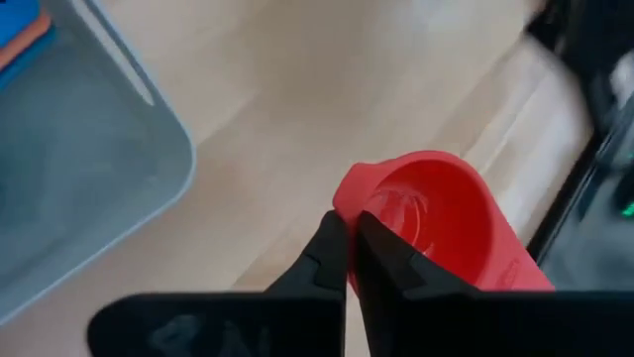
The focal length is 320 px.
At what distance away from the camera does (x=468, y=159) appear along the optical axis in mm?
357

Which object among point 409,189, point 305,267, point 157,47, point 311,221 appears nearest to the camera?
point 305,267

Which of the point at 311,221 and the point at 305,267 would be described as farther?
the point at 311,221

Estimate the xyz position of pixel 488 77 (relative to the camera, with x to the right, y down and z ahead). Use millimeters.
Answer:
(200, -117, 368)

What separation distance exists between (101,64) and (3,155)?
0.229 feet

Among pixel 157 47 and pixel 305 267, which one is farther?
pixel 157 47

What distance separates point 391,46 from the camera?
0.972 feet

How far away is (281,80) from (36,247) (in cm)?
18.6

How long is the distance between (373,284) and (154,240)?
17.9 centimetres

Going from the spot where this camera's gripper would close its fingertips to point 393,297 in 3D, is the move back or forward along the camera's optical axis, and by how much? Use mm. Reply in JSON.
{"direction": "back", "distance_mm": 47}

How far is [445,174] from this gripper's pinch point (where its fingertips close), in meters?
0.048

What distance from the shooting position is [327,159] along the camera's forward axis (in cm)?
26.9

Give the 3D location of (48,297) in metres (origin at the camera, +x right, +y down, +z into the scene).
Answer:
(-0.154, 0.068, 0.182)

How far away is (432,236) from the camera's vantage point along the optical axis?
135mm

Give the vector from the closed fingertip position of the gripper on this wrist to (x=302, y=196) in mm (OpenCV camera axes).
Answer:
(-22, -4, 150)

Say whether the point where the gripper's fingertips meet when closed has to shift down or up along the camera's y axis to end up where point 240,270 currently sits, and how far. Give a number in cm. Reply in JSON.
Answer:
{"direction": "down", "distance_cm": 4.9}

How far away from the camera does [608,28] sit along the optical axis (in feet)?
1.504

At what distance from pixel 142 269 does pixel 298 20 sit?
0.696 ft

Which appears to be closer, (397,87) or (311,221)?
(311,221)

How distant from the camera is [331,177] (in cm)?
27.2

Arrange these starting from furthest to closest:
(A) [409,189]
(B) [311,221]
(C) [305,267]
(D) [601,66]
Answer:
(D) [601,66], (B) [311,221], (A) [409,189], (C) [305,267]

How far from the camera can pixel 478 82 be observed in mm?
360

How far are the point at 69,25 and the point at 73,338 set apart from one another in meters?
0.179

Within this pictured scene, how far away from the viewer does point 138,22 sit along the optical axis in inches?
7.76

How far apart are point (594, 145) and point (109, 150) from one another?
63.8 cm

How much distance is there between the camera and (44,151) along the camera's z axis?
0.580 feet

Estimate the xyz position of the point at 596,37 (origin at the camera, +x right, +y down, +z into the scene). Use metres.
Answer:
(0.405, -0.204, 0.457)
